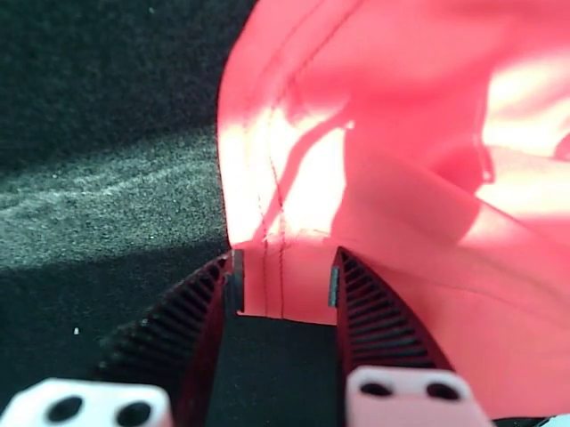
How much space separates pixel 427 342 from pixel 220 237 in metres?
0.082

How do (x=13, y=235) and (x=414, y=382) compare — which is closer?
(x=414, y=382)

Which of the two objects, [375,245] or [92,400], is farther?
[375,245]

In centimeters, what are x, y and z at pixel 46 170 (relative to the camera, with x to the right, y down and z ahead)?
(-7.3, -1.2, 13.0)

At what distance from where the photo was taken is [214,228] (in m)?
0.147

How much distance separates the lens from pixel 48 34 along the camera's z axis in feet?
0.350

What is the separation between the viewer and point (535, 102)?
0.373 ft

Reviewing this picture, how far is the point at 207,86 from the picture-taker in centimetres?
11.7

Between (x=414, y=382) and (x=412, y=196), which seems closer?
(x=414, y=382)

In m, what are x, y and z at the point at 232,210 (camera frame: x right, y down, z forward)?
(-0.014, 0.001, 0.135)

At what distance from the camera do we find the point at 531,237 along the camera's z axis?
0.438 feet

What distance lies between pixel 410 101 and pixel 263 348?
0.424ft

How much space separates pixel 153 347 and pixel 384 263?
86 mm

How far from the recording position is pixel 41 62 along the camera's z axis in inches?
4.36

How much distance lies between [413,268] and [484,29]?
0.079 meters

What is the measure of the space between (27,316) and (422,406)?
162 mm

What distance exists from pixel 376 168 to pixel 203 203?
0.059m

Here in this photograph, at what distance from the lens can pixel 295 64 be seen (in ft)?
0.358

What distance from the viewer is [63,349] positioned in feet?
0.599

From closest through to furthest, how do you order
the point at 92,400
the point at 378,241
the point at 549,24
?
the point at 92,400 < the point at 549,24 < the point at 378,241

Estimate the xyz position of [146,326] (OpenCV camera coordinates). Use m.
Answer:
(-0.030, 0.028, 0.096)

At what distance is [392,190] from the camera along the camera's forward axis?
12.9 cm

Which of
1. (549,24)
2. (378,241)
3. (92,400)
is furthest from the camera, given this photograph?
(378,241)
